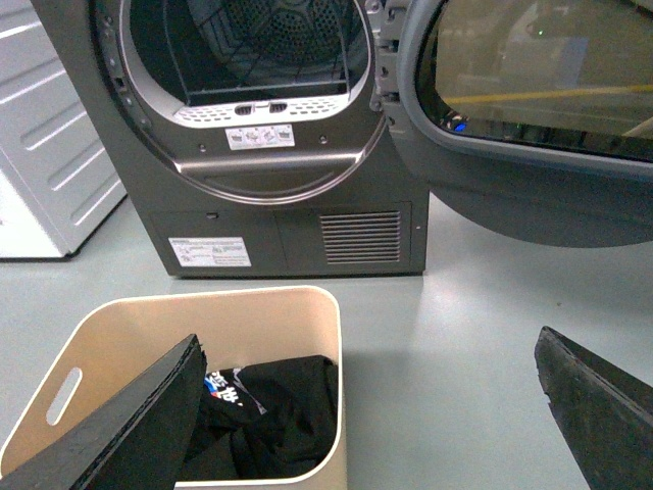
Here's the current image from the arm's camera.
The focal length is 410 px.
In the actual world, the point at (410,26) is how far from the point at (390,445)? -> 57 centimetres
How much distance separates the camera from the point at (248,301)? -> 60 centimetres
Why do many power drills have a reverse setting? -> It lets the drill turn the other way to remove screws or back out a stuck bit.
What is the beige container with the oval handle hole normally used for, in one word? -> Carrying
Next, the distance between the black garment at (274,399) and the point at (359,258). -> 35 centimetres
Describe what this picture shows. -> A robot gripper's view of a grey floor, with a basket holding dark clothing in front of a dark grey laundry machine whose round door is open.
How far into the scene is the black garment at (274,399), counting from the camera? -> 62 centimetres
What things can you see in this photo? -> An open front-loading machine, a beige basket with black fabric in it, part of a white object, and two dark gripper fingers.
